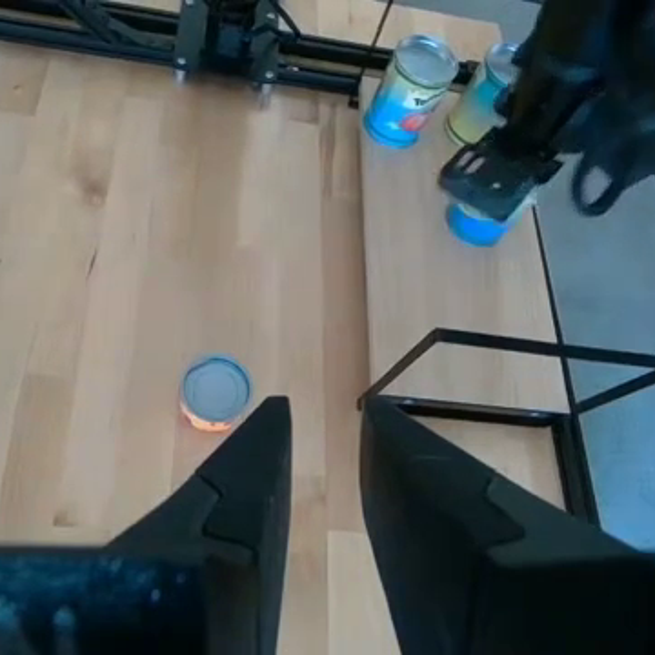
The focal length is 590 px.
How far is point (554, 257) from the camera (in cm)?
184.3
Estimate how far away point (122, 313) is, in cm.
57.7
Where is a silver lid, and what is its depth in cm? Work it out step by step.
Location: (424, 57)
Edge pixels: (399, 42), (452, 77)
Size in the image = √((452 − 399)² + (77 − 42)²) = 64 px
Actual size ≈ 6.5 cm
Depth = focal length × actual size / size in the image = 590 × 6.5 / 64 = 59.9 cm
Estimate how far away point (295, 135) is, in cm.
71.2
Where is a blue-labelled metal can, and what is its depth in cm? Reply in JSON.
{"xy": [472, 117], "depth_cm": 65.0}
